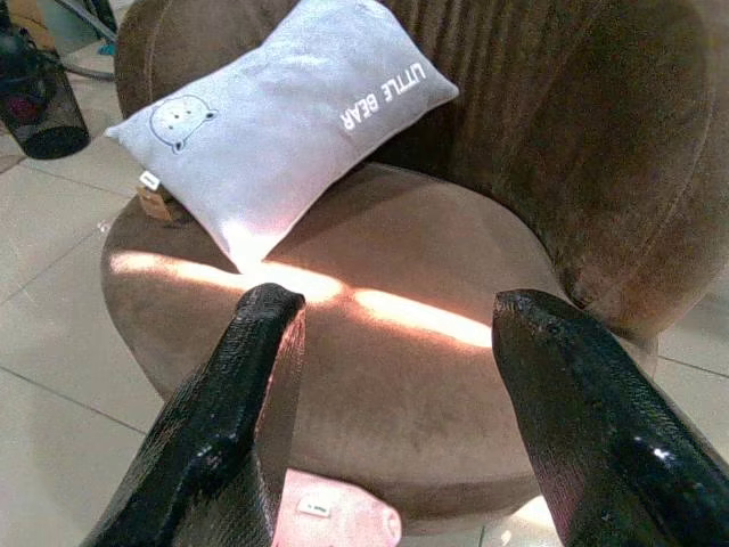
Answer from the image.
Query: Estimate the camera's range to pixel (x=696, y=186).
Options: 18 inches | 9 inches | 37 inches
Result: 18 inches
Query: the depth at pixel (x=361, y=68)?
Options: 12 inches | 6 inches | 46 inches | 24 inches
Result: 24 inches
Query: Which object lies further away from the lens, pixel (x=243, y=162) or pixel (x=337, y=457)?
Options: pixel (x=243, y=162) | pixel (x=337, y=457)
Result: pixel (x=243, y=162)
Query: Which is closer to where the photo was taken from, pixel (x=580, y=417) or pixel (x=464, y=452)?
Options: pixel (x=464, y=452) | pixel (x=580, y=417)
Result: pixel (x=580, y=417)
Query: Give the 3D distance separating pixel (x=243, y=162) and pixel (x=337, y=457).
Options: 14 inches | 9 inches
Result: 14 inches
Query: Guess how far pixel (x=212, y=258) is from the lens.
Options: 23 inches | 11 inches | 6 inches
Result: 23 inches
